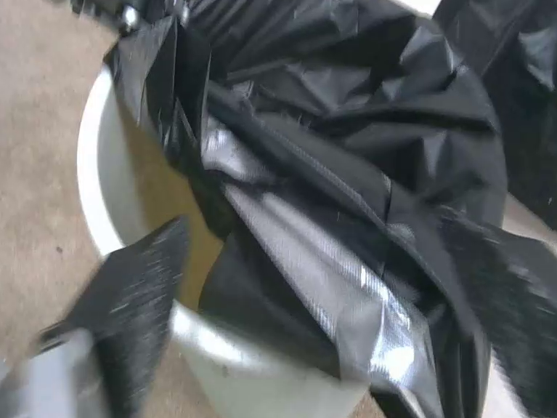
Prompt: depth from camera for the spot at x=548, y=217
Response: 0.420 m

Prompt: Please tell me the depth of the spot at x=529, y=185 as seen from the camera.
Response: 0.419 m

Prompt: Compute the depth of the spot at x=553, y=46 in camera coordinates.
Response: 0.370 m

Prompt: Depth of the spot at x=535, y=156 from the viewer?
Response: 0.404 m

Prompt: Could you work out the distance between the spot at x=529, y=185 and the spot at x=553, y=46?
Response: 0.121 m

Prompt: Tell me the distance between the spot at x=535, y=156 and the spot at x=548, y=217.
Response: 0.064 m

